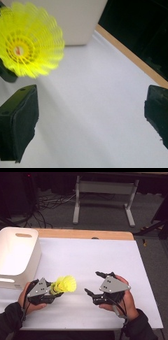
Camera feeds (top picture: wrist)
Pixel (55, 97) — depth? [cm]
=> The depth is 27.8 cm.
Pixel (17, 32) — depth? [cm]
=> The depth is 14.8 cm.
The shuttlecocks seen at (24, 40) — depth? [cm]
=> The depth is 15.4 cm.
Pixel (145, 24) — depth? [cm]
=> The depth is 140.8 cm.
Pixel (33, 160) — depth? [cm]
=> The depth is 19.3 cm.
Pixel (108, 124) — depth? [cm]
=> The depth is 27.6 cm.
